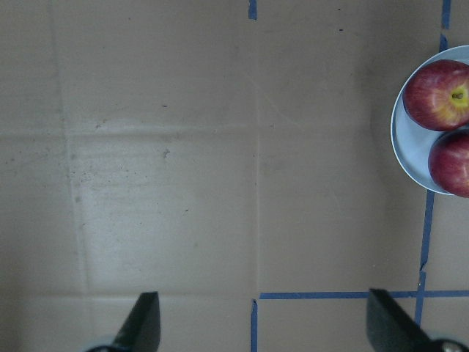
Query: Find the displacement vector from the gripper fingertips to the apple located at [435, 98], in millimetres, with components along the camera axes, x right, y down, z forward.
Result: (203, -142, 205)
